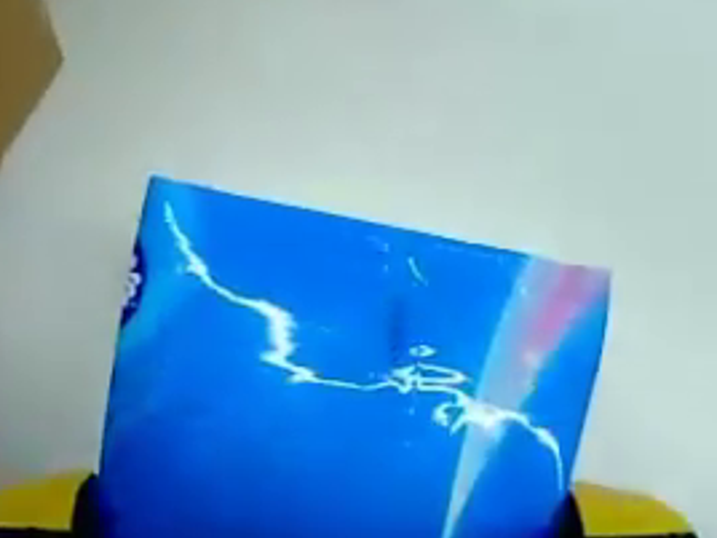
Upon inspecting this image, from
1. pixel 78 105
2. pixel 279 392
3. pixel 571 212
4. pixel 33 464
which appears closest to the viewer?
pixel 279 392

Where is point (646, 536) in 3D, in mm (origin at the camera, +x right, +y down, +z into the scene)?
(53, 49, 84)

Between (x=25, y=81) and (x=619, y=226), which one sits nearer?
(x=25, y=81)

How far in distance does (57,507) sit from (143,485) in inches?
0.77

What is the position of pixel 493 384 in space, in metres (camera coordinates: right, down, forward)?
(0.023, 0.020, 0.093)

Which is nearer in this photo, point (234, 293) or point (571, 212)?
point (234, 293)

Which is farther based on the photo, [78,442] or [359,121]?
[359,121]

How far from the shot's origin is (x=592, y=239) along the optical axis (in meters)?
0.17

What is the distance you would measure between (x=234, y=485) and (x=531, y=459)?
0.05 metres

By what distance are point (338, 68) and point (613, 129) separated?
0.329ft

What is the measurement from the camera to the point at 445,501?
9.0cm

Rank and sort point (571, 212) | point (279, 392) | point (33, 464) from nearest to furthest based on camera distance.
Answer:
point (279, 392), point (33, 464), point (571, 212)

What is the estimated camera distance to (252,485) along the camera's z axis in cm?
8.6

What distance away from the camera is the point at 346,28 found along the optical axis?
0.559ft

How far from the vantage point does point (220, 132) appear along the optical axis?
15.6 centimetres

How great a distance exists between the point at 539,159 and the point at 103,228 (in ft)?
0.44

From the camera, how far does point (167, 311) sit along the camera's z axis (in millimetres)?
88

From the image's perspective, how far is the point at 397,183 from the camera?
163mm

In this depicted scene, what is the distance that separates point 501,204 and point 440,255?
0.08m

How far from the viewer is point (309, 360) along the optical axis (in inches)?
3.52

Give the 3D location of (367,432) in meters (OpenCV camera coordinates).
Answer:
(0.002, 0.027, 0.089)

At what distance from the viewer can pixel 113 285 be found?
0.14 meters

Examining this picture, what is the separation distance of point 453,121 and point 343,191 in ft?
0.14
